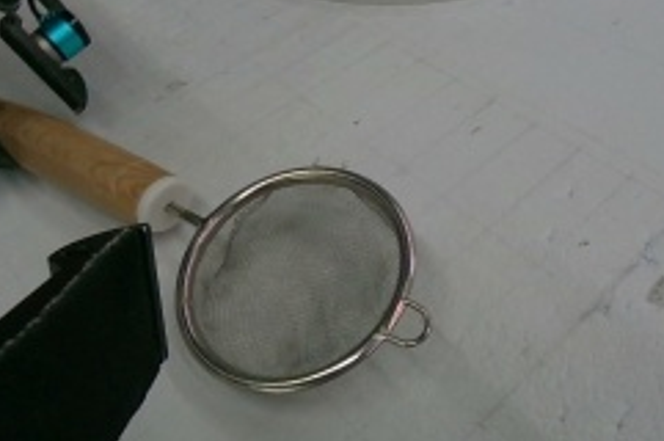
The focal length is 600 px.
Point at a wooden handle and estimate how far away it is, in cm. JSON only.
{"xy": [103, 172], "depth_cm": 19.1}
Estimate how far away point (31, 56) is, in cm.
21.3
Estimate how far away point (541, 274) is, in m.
0.172
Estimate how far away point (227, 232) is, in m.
0.194
